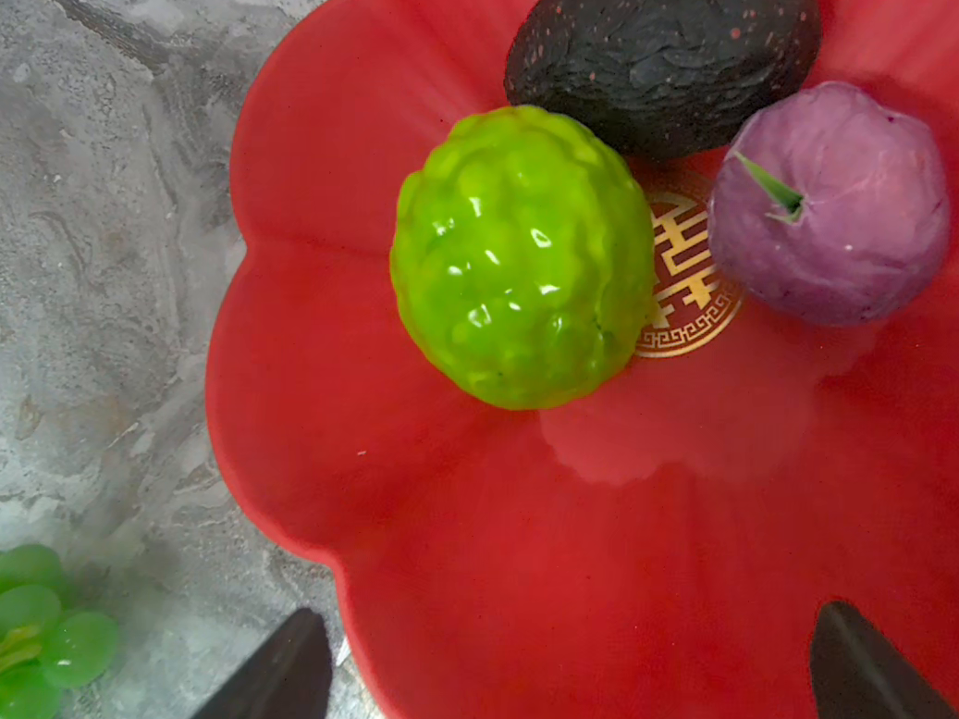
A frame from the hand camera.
Need to move the gripper toward the gold emblem — which way sideways should it go? right
Which is farther from the tips of the gripper's fingers, the purple fruit at (835, 204) or the fruit bowl at (679, 608)? purple fruit
Does the avocado have to move left or right to be centred horizontally in the picture? left
